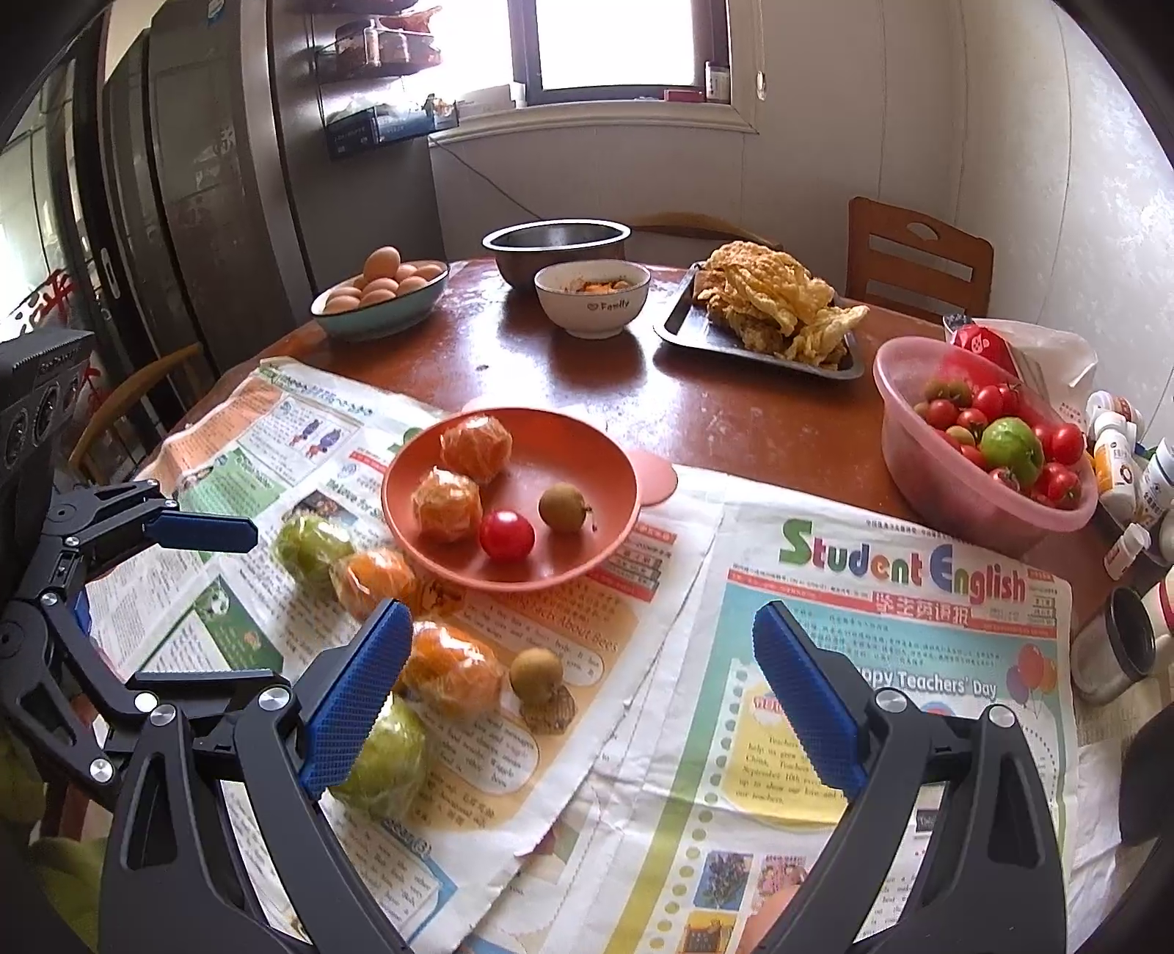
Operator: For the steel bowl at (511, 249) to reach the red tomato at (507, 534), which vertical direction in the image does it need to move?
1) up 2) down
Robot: 2
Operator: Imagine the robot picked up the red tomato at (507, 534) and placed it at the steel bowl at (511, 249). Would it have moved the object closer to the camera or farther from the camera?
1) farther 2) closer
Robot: 1
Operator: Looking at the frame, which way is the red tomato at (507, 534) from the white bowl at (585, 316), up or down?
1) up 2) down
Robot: 2
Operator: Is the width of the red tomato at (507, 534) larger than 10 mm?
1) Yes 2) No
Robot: 1
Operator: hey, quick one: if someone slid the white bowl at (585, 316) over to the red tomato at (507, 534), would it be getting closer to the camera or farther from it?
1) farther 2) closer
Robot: 2
